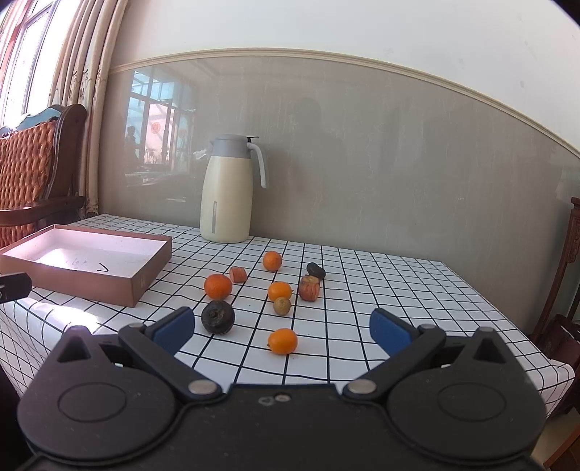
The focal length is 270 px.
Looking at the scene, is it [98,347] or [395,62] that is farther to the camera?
[395,62]

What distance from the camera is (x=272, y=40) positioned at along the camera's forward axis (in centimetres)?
65.5

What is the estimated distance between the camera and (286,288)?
41.3 cm

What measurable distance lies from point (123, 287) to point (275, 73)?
68.8 centimetres

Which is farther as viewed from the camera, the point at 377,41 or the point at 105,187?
the point at 105,187

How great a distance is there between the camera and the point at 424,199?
0.72 m

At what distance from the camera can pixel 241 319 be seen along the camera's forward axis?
35.9 centimetres

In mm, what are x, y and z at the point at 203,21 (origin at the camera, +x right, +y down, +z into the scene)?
(-273, -762, 651)

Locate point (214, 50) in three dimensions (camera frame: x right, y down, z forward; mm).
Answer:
(-218, -613, 666)

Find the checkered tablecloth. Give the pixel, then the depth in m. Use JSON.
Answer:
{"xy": [362, 290], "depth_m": 0.501}

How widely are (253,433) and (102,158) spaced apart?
1.07 m

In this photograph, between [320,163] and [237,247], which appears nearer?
[237,247]

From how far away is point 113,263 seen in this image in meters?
0.45

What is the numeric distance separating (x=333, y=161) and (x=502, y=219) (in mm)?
617

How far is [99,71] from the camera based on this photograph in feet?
2.16

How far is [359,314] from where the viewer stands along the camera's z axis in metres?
0.41

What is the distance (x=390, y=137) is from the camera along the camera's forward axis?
68.5cm

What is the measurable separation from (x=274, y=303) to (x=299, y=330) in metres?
0.06
